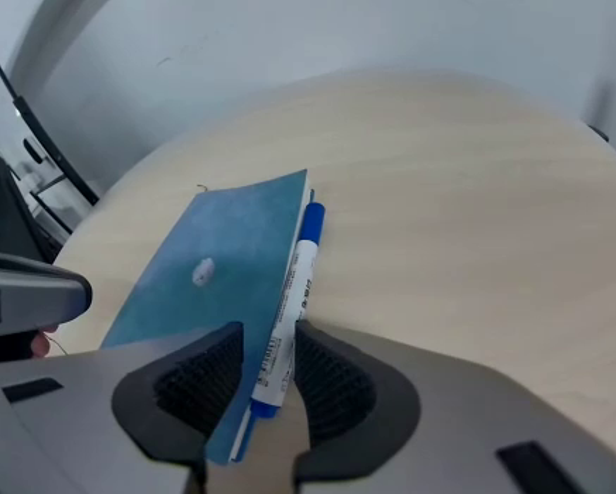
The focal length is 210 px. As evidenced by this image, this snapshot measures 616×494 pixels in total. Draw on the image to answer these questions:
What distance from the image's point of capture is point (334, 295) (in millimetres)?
139

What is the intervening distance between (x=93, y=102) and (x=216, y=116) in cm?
78.0

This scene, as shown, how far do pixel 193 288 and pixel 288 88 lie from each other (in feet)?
2.081

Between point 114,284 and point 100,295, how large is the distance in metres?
0.025

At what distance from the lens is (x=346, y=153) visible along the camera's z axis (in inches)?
9.35

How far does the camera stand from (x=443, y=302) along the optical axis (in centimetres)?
12.3

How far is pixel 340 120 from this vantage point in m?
0.298

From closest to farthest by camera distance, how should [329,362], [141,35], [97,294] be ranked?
[329,362] → [97,294] → [141,35]

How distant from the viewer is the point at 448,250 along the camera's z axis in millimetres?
142

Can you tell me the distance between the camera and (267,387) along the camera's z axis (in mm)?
103

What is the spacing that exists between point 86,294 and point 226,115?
594 mm

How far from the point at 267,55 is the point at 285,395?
0.792 m

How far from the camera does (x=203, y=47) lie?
0.458 meters

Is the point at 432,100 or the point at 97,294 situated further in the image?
the point at 432,100

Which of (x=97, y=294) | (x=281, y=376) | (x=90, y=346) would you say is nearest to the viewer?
(x=281, y=376)

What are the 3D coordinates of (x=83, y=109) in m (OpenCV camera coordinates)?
(-1.112, -0.669, 0.559)

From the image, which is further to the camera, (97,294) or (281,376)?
(97,294)

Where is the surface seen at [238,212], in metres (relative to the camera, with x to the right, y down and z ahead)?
(-0.064, -0.032, 0.190)

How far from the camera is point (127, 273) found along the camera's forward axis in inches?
7.44

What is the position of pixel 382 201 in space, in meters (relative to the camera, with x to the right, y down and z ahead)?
(0.065, -0.038, 0.180)

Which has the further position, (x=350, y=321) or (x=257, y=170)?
(x=257, y=170)

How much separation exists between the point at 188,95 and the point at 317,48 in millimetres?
505

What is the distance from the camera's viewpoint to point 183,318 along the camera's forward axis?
0.139 m
